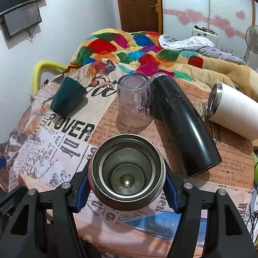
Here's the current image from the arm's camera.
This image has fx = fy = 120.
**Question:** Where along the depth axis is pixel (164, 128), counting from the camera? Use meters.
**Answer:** 0.229m.

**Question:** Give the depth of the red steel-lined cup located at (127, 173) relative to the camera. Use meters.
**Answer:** 0.090m.

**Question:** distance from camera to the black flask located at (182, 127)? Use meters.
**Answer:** 0.164m.

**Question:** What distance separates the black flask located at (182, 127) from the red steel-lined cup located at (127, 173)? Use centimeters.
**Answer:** 11.4cm.

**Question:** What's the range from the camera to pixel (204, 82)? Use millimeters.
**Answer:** 443mm.

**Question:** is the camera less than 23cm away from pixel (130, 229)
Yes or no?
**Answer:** Yes.

